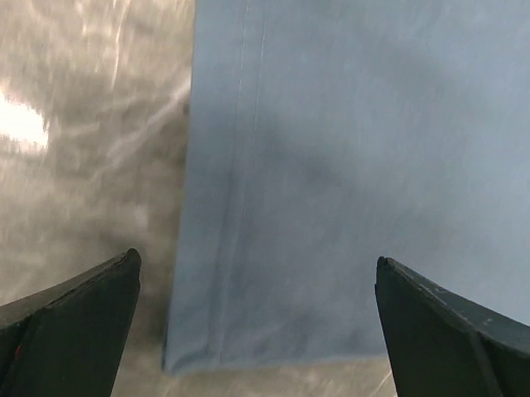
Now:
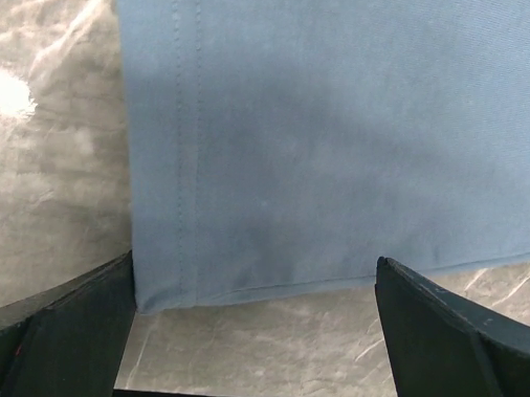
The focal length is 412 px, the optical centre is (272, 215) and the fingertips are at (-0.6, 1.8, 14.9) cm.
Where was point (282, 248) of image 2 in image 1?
[299, 320]
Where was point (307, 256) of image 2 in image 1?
[321, 329]
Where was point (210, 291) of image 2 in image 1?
[232, 356]
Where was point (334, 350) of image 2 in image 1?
out of view
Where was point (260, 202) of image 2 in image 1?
[284, 278]
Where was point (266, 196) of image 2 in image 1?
[290, 274]
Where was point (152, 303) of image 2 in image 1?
[180, 364]
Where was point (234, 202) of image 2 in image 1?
[263, 276]
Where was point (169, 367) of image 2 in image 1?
out of view
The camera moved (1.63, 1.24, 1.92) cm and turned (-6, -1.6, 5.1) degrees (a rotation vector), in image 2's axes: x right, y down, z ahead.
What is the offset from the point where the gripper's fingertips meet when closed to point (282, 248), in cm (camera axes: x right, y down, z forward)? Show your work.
Match in image 1: (299, 320)
Lens distortion: small
With the camera's turn undone = (299, 320) rotated by (6, 1.6, -5.1) degrees = (317, 272)
Parallax in x = 317 - 282 = 35 px
Pixels from centre = 317 - 272 = 45 px
Depth = (focal length · move right - pixels from centre · move ahead) / parallax = (412 · 1.63 - 45 · 1.92) / 35 = (671.56 - 86.4) / 35 = 585.16 / 35 = 16.7 cm
Right of the camera = (x - centre x) · depth / focal length = (282 - 272) · 16.7 / 412 = 0.4 cm
Down from the camera = (y - centre y) · depth / focal length = (248 - 215) · 16.7 / 412 = 1.3 cm
From the fingertips = (right, down, depth) - fingertips = (0.4, 1.3, 16.7) - (-0.6, 1.8, 14.9) = (1.0, -0.5, 1.8) cm
Would the fingertips close on that exact spot? maybe
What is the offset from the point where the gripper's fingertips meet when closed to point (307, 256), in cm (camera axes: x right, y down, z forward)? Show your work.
Match in image 1: (321, 329)
Lens distortion: small
With the camera's turn undone = (321, 329) rotated by (6, 1.6, -5.1) degrees = (339, 279)
Parallax in x = 339 - 307 = 32 px
Pixels from centre = 339 - 272 = 67 px
Depth = (focal length · move right - pixels from centre · move ahead) / parallax = (412 · 1.63 - 67 · 1.92) / 32 = (671.56 - 128.64) / 32 = 542.92 / 32 = 17.0 cm
Right of the camera = (x - centre x) · depth / focal length = (307 - 272) · 17.0 / 412 = 1.4 cm
Down from the camera = (y - centre y) · depth / focal length = (256 - 215) · 17.0 / 412 = 1.7 cm
From the fingertips = (right, down, depth) - fingertips = (1.4, 1.7, 17.0) - (-0.6, 1.8, 14.9) = (2.0, -0.1, 2.1) cm
Would the fingertips close on that exact spot? maybe
